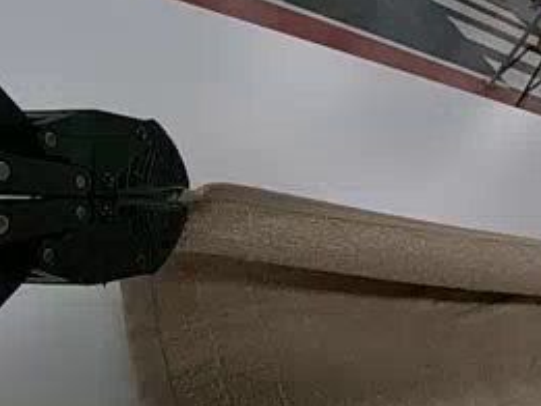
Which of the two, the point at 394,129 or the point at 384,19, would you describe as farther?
the point at 384,19

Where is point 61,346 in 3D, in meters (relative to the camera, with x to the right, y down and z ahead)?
(-0.099, 0.069, 0.231)

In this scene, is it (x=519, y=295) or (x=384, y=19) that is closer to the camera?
(x=519, y=295)

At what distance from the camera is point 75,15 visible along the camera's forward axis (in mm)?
442

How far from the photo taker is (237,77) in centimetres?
46.2

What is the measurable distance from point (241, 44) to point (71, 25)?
172 millimetres

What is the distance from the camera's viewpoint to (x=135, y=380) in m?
0.230

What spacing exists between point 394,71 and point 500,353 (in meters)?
0.448

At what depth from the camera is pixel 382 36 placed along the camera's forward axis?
3.356m

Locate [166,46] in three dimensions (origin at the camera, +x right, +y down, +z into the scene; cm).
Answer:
(-10.0, -15.4, 45.8)

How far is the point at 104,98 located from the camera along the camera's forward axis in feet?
1.210

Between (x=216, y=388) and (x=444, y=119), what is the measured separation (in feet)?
1.562

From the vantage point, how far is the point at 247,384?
0.237 m

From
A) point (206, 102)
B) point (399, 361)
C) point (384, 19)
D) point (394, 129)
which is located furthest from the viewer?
point (384, 19)

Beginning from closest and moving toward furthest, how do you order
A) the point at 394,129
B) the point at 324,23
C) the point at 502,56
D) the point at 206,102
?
1. the point at 206,102
2. the point at 394,129
3. the point at 324,23
4. the point at 502,56

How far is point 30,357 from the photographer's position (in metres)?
0.224

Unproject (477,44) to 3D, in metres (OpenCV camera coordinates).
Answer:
(2.073, -1.596, 4.220)

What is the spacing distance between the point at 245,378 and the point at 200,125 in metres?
0.219

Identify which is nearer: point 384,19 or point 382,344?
point 382,344

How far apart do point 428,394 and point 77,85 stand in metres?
0.337

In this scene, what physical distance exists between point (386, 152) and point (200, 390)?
1.031 feet

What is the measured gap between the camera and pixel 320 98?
49.2 cm

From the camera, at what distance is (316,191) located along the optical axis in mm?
373
